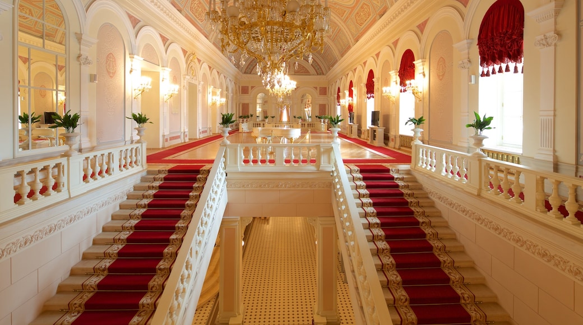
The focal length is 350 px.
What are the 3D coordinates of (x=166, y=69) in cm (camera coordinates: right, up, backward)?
(-446, 330, -1241)

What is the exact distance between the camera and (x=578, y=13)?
501 cm

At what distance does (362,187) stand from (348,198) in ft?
5.11

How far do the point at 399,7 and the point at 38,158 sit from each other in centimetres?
1106

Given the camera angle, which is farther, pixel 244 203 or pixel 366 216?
pixel 244 203

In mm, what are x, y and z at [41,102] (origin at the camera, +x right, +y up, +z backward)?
(-4781, 1143, -6676)

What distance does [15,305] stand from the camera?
4.18 meters

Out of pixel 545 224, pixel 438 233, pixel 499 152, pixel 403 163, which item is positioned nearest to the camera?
pixel 545 224

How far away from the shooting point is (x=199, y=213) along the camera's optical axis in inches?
208

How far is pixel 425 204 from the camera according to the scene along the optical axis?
6855 millimetres

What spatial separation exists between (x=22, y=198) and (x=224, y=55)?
19189mm

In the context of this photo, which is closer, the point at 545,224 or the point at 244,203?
the point at 545,224

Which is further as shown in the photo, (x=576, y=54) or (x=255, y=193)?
(x=255, y=193)

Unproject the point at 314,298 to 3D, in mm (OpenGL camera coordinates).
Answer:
(654, -3838, -9805)

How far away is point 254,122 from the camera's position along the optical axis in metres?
29.0

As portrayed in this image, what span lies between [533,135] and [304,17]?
15.8 feet

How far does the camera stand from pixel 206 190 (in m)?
5.95

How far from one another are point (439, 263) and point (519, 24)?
4506 millimetres

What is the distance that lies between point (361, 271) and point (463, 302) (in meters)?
1.59

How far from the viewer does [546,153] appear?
571 centimetres

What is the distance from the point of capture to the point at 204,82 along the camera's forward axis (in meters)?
18.3

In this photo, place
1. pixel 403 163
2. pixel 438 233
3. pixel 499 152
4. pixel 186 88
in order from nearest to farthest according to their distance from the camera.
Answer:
pixel 438 233 < pixel 499 152 < pixel 403 163 < pixel 186 88

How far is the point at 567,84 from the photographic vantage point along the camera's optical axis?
5246 millimetres
